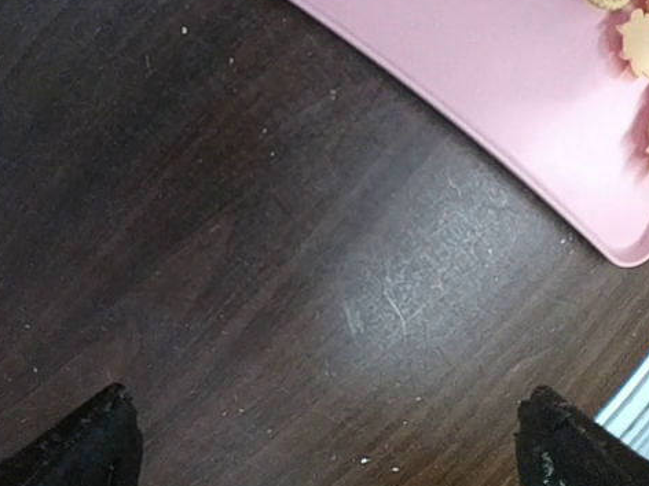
If the camera turned toward the pink tray at pixel [479, 18] and badly overshot, from which edge of the view would the pink tray at pixel [479, 18] leave, right or left? Answer: left
From the viewpoint of someone looking back toward the camera, is the pink tray at pixel [479, 18] on their right or left? Answer: left
